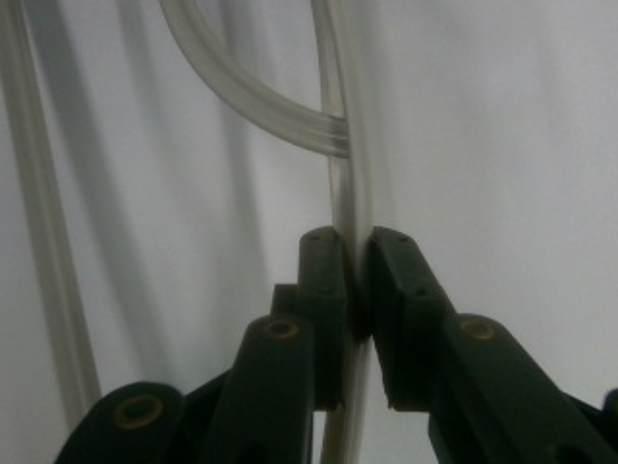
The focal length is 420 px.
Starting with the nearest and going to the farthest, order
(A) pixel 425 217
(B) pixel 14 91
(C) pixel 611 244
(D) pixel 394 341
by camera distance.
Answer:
1. (D) pixel 394 341
2. (B) pixel 14 91
3. (A) pixel 425 217
4. (C) pixel 611 244

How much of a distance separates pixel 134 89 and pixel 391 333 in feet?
0.42

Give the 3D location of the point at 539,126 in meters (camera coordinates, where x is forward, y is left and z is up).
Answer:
(0.200, -0.111, 0.051)

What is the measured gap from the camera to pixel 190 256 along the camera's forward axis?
152 mm

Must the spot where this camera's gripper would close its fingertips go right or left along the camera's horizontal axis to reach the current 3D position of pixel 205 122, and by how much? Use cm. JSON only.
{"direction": "left", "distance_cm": 4.8}

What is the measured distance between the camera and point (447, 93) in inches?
7.31

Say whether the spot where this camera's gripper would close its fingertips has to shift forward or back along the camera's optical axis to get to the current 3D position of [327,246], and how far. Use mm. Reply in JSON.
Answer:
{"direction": "back", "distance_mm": 22}

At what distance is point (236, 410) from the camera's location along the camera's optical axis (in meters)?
0.05

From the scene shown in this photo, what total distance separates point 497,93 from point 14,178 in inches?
7.77

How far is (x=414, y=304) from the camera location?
7.2 cm

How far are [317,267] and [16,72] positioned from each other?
0.12 m

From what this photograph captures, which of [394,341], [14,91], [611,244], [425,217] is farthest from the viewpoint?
[611,244]

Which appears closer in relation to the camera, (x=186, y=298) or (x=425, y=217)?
(x=186, y=298)

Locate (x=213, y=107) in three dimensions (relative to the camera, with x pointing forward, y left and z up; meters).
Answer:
(0.156, 0.035, 0.046)

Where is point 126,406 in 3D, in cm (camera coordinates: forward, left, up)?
(5.5, 2.4, -2.3)

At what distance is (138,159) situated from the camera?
14.9cm

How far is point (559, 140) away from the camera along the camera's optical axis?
0.665 feet

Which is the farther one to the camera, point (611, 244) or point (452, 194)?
point (611, 244)

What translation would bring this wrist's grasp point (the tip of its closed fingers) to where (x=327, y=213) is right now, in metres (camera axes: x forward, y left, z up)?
(0.055, 0.003, 0.016)

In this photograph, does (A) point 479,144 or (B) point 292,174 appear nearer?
(B) point 292,174

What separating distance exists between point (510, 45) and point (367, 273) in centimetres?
16.6

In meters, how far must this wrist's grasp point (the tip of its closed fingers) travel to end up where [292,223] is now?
0.06

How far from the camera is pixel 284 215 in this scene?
16.2 centimetres

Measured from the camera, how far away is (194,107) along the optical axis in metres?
0.15

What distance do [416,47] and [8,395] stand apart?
0.20 m

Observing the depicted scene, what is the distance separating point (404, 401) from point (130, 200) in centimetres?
11.4

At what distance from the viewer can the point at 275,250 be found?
0.16m
